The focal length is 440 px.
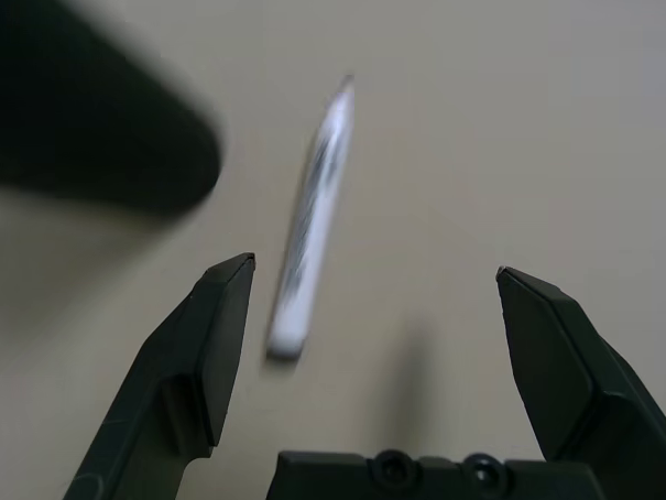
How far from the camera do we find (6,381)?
0.221m

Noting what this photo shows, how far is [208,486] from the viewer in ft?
0.612

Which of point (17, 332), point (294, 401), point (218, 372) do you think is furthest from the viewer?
point (17, 332)

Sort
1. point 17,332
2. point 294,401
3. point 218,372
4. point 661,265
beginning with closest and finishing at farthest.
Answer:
point 218,372
point 661,265
point 294,401
point 17,332

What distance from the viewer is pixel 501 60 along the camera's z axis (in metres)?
0.168

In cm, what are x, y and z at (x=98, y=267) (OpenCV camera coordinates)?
(-11.4, 0.8, 21.0)

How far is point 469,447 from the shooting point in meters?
0.159

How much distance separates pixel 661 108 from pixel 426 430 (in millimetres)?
145

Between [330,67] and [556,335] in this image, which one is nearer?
[556,335]

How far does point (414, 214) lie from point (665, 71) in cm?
10.1

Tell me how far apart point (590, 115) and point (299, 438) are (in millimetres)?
169

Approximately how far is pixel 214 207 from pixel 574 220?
147 millimetres

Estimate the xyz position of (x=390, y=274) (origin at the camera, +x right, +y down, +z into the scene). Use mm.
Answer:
(23, 10, 173)

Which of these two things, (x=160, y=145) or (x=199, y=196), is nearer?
(x=160, y=145)

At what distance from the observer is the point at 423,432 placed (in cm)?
16.4

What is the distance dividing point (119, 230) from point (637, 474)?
0.695ft

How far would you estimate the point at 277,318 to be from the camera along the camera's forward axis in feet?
0.603

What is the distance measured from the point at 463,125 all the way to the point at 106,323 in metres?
0.185

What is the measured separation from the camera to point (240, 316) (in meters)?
0.114

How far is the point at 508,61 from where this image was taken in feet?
0.547

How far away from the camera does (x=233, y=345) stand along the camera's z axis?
0.105 meters

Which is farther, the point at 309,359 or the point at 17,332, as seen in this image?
the point at 17,332

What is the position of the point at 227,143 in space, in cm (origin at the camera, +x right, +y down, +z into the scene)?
(-4.8, -4.8, 19.7)
